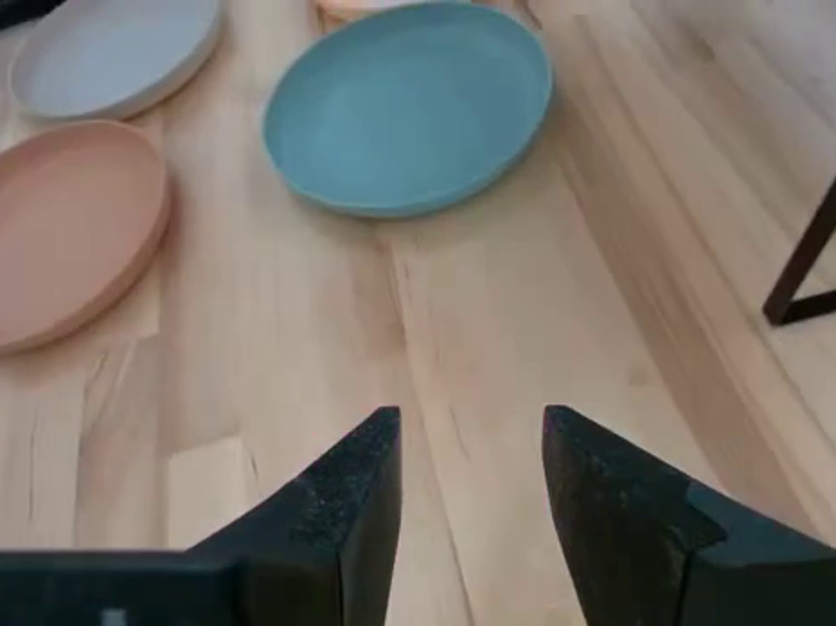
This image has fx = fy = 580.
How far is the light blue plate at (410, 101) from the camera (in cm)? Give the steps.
Real span ≈ 18.3 cm
Edges: (272, 156), (548, 64)
Span in pixels = √((548 - 272)² + (156 - 64)²) = 291 px
Distance = focal length · real span / span in pixels = 580 · 18.3 / 291 = 36.5 cm
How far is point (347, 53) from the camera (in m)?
0.411
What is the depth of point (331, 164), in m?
0.367
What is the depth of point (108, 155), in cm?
42.0
